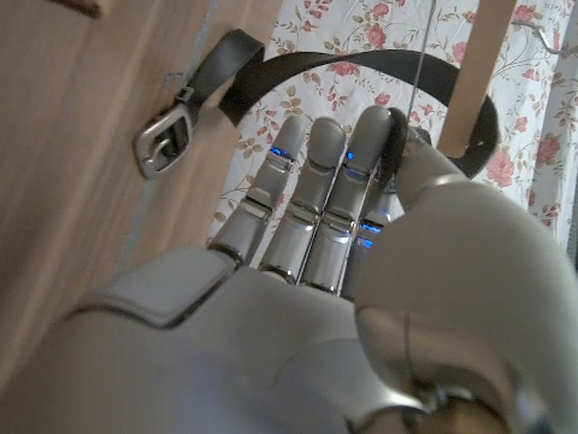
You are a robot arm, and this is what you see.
[request] Would nudging the camera rightward bring the buckle closer to the middle of the view?
[reply] no
[request] To blur out the part of the floral cloth at (542, 80) for privacy, which half of the image can stay sharp, left or right?
[reply] left
[request] If an object sitting exactly at the photo's centre swapped places with the buckle, which way would that object move, right or left?
[reply] left
